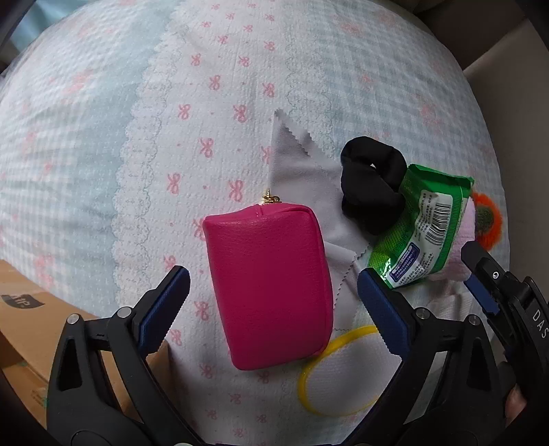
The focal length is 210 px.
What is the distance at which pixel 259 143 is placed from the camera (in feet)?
0.510

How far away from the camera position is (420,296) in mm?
159

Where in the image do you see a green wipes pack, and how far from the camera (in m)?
(421, 225), 0.114 m

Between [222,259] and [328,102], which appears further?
[328,102]

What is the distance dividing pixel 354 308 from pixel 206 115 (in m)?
0.197

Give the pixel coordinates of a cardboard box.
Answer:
(24, 326)

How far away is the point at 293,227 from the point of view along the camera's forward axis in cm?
11.1

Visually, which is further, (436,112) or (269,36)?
(436,112)

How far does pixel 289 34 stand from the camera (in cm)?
17.1

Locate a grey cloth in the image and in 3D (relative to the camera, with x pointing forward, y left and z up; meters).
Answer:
(301,167), at (0.156, -0.020, 0.032)

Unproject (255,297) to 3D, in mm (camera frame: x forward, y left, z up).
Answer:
(105, 10, -46)

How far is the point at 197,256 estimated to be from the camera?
141 mm

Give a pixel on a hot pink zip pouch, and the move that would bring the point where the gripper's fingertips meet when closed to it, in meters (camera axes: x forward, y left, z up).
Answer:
(269,286), offset (-0.025, 0.003, -0.005)

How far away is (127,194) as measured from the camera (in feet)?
0.450

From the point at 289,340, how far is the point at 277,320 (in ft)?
0.051

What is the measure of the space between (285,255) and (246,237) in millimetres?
22

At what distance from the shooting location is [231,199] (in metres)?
0.149

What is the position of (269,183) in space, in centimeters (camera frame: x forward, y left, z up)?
(15.3, 0.4, 1.9)

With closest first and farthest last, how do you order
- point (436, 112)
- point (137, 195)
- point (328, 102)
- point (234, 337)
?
point (234, 337), point (137, 195), point (328, 102), point (436, 112)

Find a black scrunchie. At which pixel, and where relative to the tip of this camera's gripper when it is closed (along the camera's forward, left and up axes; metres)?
[372,183], offset (-0.001, -0.065, 0.053)

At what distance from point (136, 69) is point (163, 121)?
8.7 cm

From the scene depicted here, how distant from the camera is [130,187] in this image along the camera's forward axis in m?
0.138
